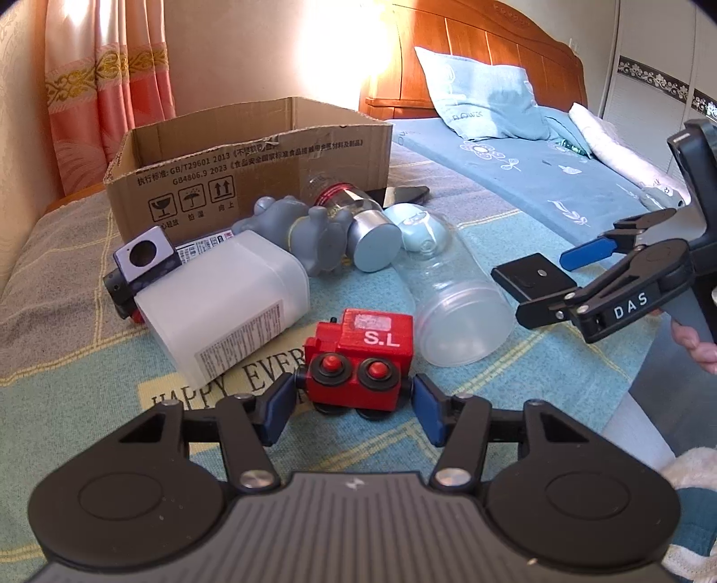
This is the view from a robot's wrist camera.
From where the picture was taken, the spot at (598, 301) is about 13.7 centimeters away.
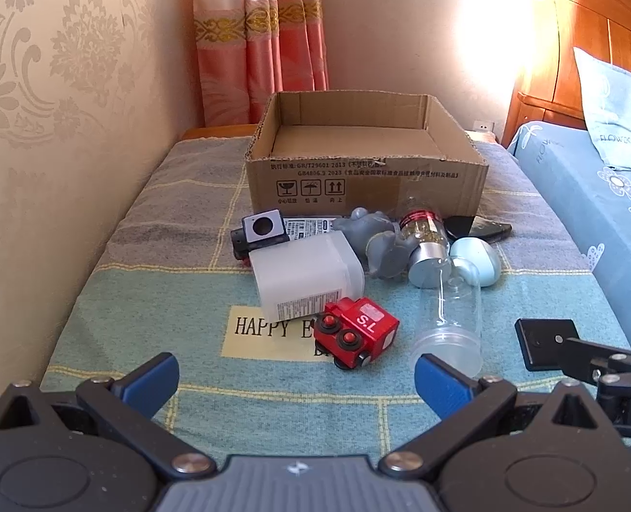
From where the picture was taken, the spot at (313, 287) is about 27.7 centimeters away.
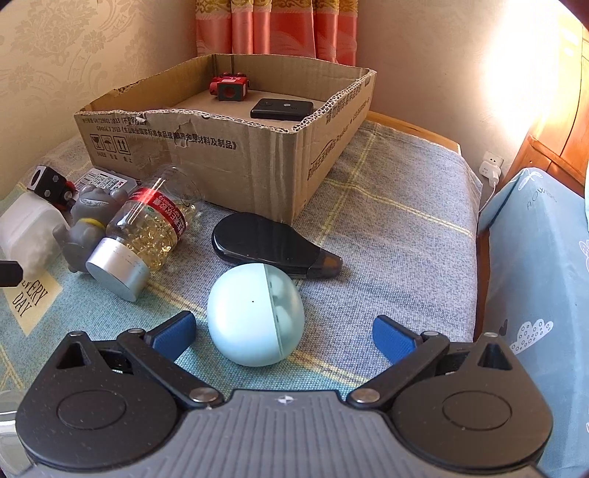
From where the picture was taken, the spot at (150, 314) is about 15.1 centimeters away.
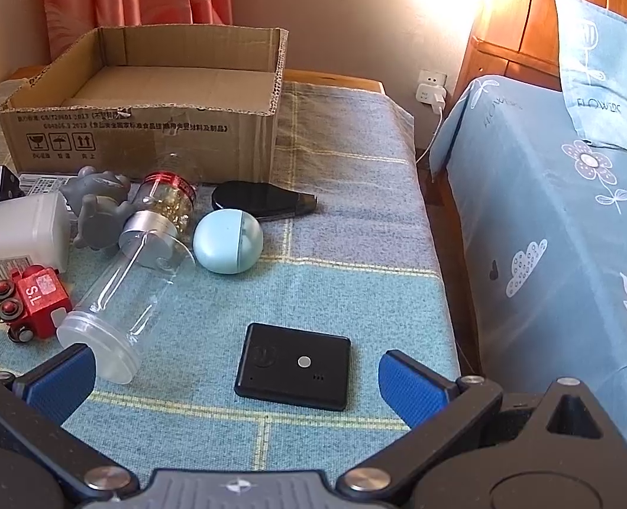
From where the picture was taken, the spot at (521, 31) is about 92.7 centimeters away.
